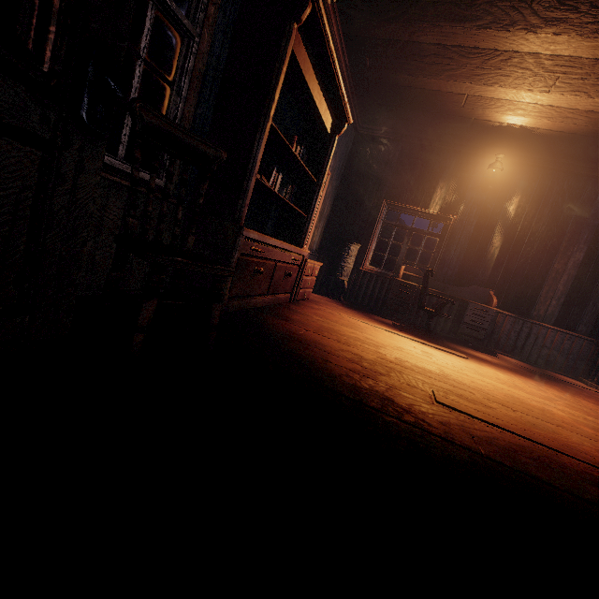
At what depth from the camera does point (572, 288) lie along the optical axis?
19.3ft

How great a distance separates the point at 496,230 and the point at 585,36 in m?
3.38

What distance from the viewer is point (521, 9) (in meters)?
3.26

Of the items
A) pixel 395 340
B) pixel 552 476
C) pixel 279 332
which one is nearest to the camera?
pixel 552 476

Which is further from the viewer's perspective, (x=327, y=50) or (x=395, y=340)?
(x=395, y=340)

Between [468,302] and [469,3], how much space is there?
4.42 metres

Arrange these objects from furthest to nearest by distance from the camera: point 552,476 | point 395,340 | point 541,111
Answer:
point 541,111
point 395,340
point 552,476

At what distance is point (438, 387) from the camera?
8.30 feet

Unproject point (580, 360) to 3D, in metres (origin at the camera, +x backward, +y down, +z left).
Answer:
(-5.86, 1.20, -5.51)

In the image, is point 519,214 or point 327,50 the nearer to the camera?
point 327,50

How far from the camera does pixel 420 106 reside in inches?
217

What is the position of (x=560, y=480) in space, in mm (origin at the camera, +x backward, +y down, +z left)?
(-1574, 952, -1370)

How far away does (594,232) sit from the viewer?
5734 millimetres

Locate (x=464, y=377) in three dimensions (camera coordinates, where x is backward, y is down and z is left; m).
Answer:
(-3.19, 0.83, -1.76)

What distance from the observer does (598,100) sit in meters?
4.14

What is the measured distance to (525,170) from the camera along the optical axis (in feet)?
19.7

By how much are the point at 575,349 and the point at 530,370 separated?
1497mm

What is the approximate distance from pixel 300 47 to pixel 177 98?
1296mm

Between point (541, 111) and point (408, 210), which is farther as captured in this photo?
point (408, 210)

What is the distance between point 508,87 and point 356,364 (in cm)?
489

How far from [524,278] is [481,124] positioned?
3.10 metres

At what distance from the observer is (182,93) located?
2260 millimetres

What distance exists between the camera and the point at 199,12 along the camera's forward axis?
7.16ft
